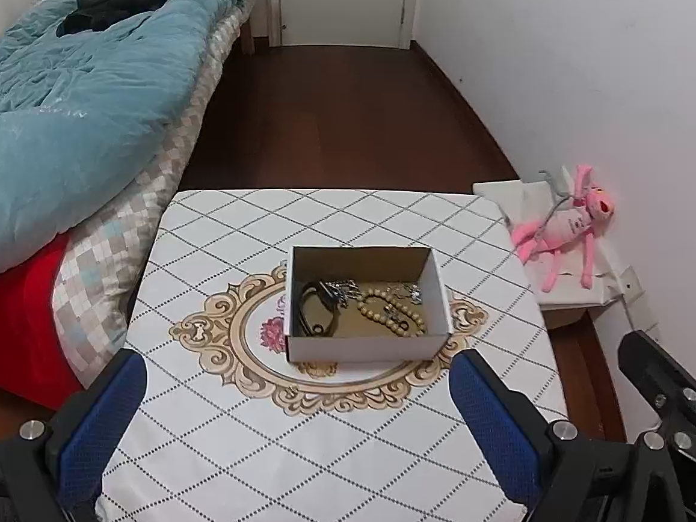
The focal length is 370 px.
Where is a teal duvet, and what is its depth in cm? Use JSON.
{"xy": [43, 127], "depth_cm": 45.6}
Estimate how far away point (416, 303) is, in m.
0.45
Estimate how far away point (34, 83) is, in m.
0.77
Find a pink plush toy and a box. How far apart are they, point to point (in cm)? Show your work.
Pink plush toy: pixel (534, 238), depth ≈ 82.1 cm
Box: pixel (360, 341), depth ≈ 36.3 cm
Difference in the image plane ≈ 57.3 cm
Depth difference = 82.1 − 36.3 = 45.8 cm
Total distance = √(difference in the image plane² + depth difference²) = √(57.3² + 45.8²) = 73.4 cm
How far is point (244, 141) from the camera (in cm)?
143.7
